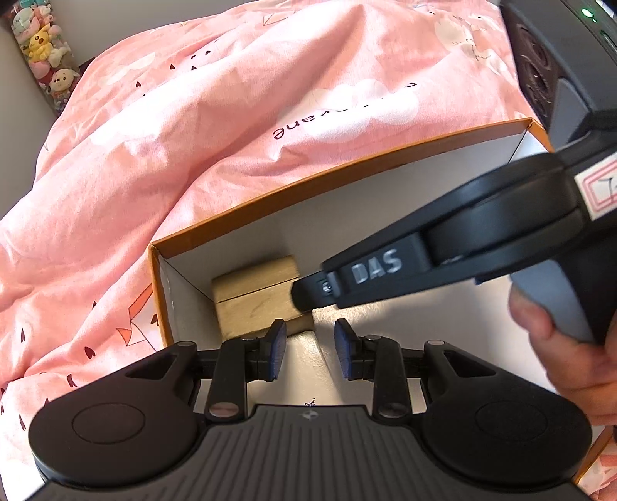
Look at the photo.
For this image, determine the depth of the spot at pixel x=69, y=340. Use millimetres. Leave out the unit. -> 183
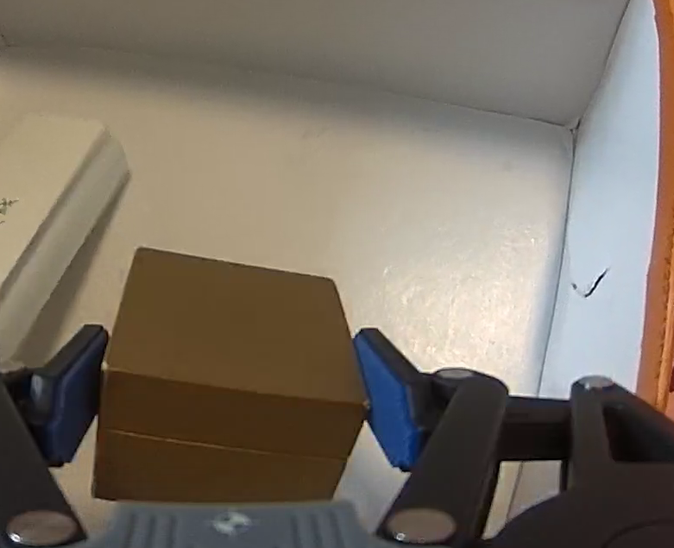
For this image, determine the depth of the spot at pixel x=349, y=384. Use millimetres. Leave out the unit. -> 131
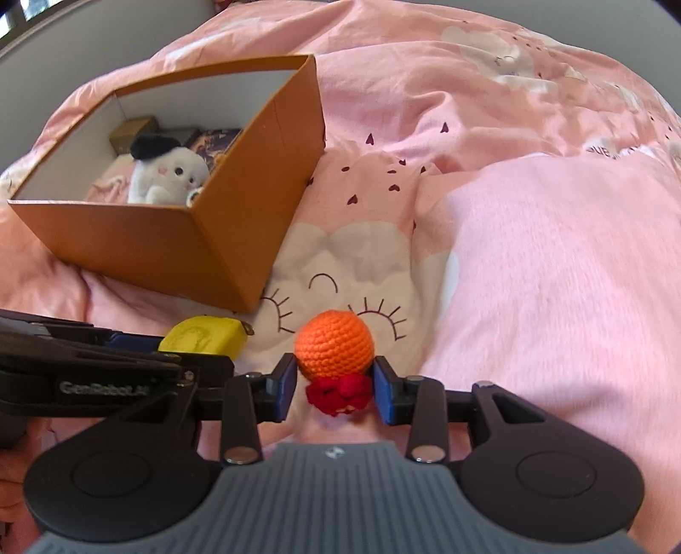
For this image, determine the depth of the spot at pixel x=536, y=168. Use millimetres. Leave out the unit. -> 177
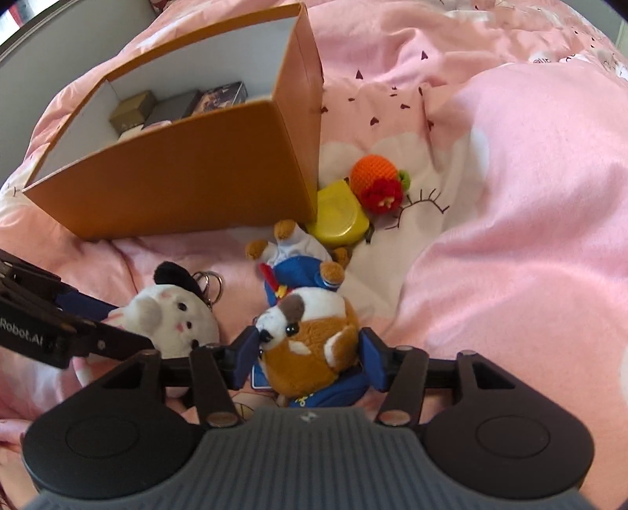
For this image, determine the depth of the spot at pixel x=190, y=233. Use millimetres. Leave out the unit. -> 255
